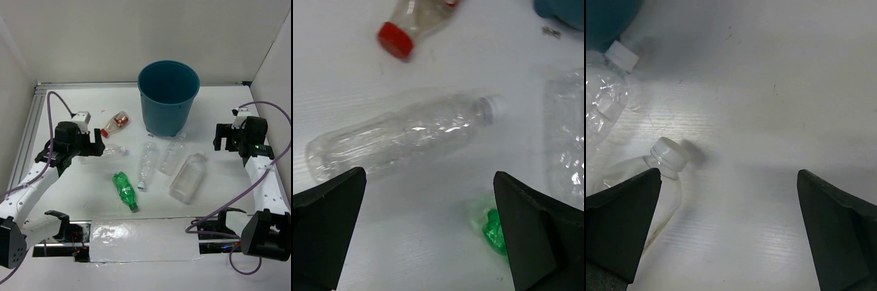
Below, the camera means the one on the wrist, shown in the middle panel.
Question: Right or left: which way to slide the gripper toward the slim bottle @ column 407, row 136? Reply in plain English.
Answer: It's left for the slim bottle @ column 407, row 136.

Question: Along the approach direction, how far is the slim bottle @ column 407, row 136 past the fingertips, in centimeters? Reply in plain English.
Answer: Roughly 10.7 centimetres.

